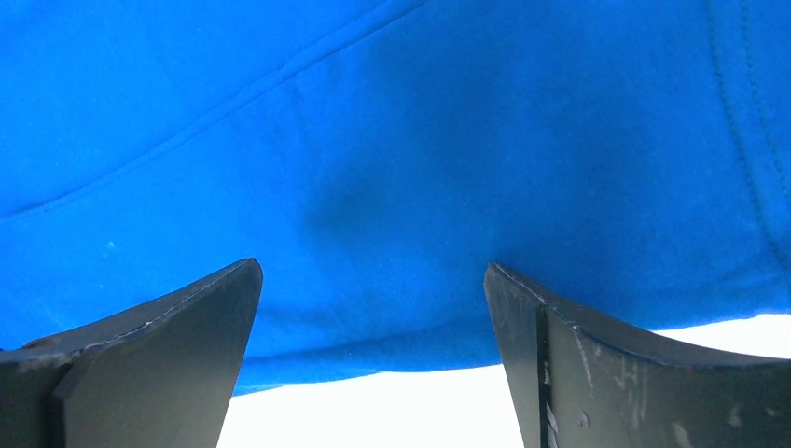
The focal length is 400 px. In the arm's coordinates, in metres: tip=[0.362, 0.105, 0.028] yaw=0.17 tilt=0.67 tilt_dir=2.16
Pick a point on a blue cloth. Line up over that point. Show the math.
Blue cloth: pixel (377, 144)
Going straight down, the gripper lands at: (389, 256)
Error right in the picture ~ -0.004 m
Error up in the picture ~ 0.045 m
Picture right, in the arm's axes = (cos(yaw), sin(yaw)) = (cos(0.17), sin(0.17)) = (0.986, 0.169)
Picture up, in the arm's axes = (-sin(yaw), cos(yaw)) = (-0.169, 0.986)
Move = error right * picture right + error up * picture up = -0.004 * (0.986, 0.169) + 0.045 * (-0.169, 0.986) = (-0.012, 0.044) m
Goal = tip + move = (0.362, 0.105) + (-0.012, 0.044) = (0.350, 0.149) m
Distance to move = sqrt((-0.012)**2 + 0.044**2) = 0.046 m
Lined up before the move (within 0.02 m)? 0.046 >= 0.02, so no
